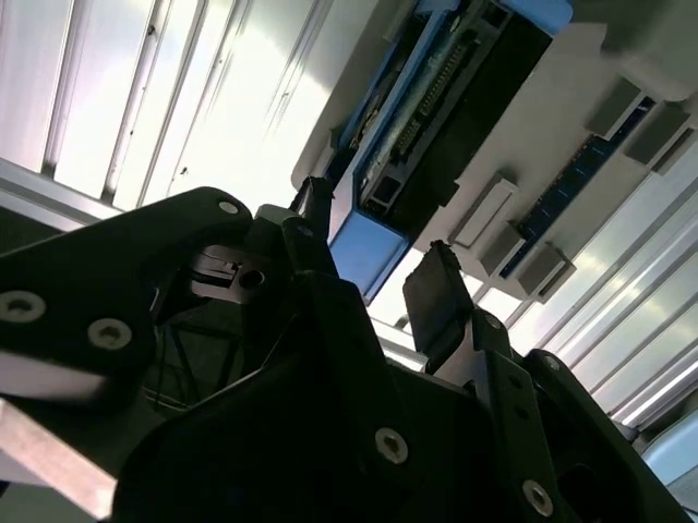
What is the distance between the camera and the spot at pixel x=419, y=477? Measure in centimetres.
6.1 centimeters

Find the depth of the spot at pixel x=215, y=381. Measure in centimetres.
141.6 centimeters

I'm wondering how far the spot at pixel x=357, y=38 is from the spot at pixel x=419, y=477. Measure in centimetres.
24.9 centimeters

